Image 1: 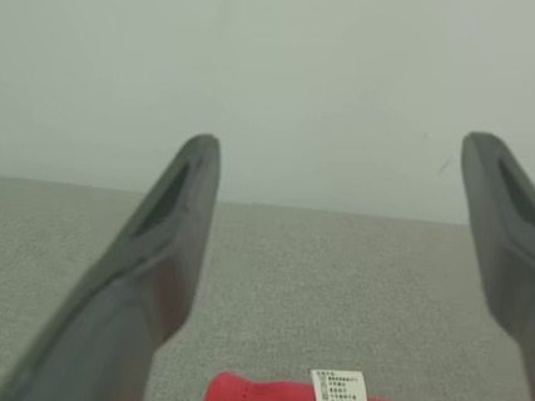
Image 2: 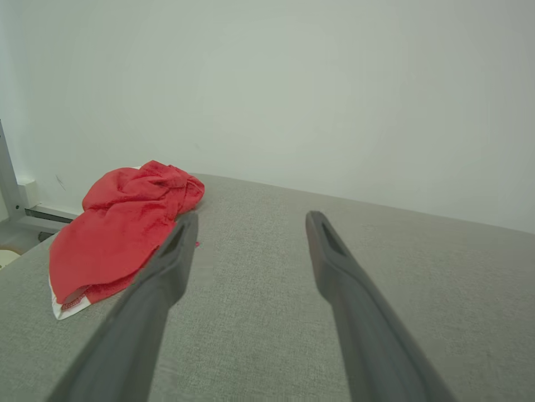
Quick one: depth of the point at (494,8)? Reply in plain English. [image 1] The estimated depth of the point at (494,8) from the camera is 59.7cm.
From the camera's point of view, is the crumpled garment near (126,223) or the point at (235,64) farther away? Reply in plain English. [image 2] Of the two, the point at (235,64) and the crumpled garment near (126,223), the farther is the point at (235,64).
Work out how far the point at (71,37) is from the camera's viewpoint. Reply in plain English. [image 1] The z-distance from the camera to the point at (71,37) is 60.7cm.
